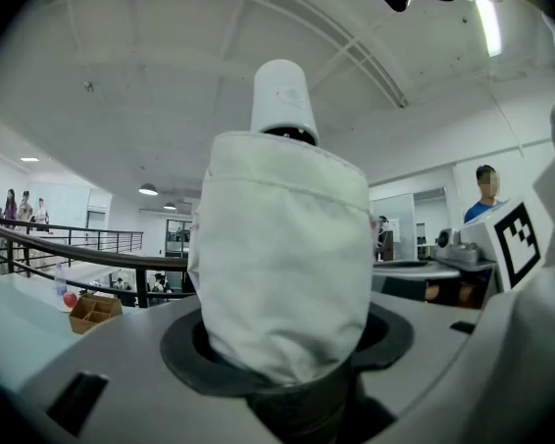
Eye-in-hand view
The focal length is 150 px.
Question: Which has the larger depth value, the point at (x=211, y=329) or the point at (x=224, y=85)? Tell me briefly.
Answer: The point at (x=224, y=85) is farther.

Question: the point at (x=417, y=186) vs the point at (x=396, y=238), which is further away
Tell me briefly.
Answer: The point at (x=396, y=238).

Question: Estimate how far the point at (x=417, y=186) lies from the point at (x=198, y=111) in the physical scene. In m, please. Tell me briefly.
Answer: 5.5m

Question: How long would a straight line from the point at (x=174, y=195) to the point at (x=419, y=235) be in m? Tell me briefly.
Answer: 9.5m or so.

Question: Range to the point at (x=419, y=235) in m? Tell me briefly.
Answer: Around 3.8m.

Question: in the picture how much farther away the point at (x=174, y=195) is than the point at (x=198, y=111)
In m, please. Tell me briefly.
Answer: Estimated 3.1m.

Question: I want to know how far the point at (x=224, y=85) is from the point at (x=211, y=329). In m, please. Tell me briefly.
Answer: I get 3.3m.

